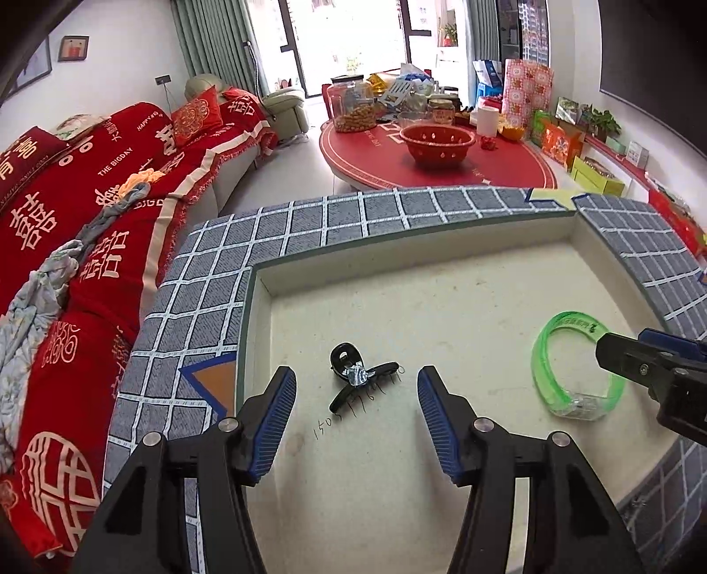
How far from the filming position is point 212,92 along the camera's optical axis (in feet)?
4.175

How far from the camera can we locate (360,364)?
14.2cm

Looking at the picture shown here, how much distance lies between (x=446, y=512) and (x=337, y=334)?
0.418ft

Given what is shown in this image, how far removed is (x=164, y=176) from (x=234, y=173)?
0.506 m

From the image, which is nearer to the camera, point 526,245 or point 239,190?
point 526,245

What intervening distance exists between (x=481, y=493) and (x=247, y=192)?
73.15 inches

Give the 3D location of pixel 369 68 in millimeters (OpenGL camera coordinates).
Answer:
(184, 3471, -2930)

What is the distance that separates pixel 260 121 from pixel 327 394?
79.94 inches

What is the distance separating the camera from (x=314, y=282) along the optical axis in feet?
0.652

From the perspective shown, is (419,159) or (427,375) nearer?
(427,375)

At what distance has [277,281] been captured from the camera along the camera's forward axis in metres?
0.194

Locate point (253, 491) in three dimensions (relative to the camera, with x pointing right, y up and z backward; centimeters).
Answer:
(-5.0, -9.0, -10.1)

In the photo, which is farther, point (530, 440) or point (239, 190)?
point (239, 190)

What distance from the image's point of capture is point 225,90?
167.3 cm

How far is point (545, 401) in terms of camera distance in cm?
12.5

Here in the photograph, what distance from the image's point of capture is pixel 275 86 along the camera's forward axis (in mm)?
2811

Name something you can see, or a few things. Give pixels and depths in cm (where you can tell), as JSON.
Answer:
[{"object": "red-covered sofa", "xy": [85, 217]}, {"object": "round red table", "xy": [375, 160], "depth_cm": 61.8}, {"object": "green translucent bangle", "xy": [541, 353]}, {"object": "cream tray", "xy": [398, 265], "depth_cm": 19.9}]

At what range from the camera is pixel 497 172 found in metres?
0.532
